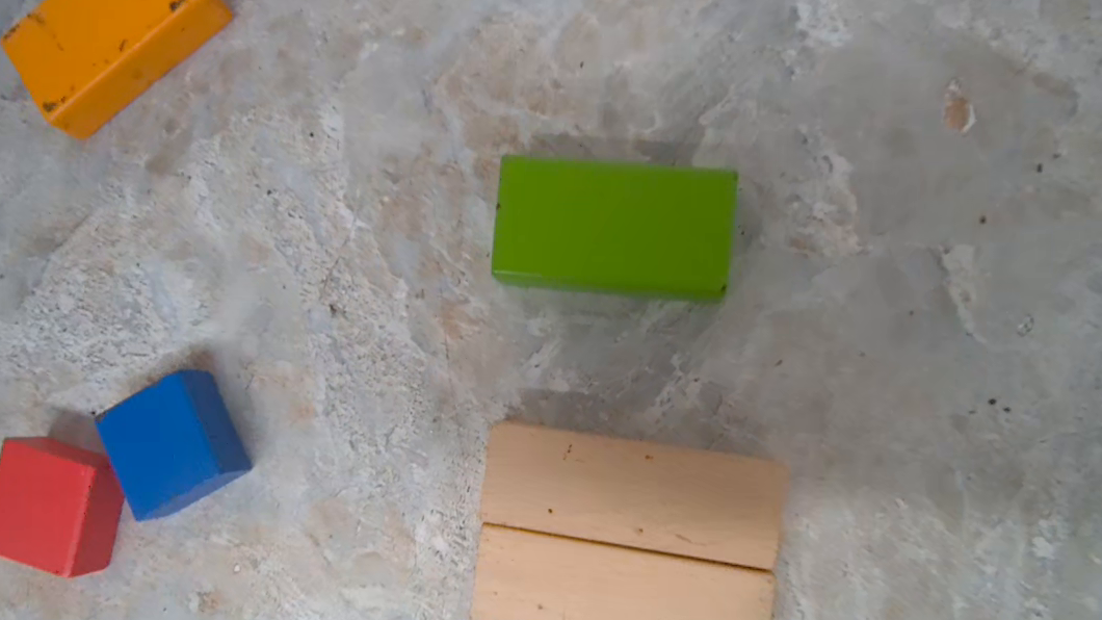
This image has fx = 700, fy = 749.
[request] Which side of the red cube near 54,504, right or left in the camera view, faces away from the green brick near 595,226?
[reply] left
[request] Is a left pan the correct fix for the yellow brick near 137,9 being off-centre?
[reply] yes
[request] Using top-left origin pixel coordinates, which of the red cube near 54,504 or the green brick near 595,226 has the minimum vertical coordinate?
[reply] the green brick
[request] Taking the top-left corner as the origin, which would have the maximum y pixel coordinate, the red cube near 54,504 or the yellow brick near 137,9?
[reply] the red cube
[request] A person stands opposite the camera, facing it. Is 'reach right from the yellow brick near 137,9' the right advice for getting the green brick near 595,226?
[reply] no
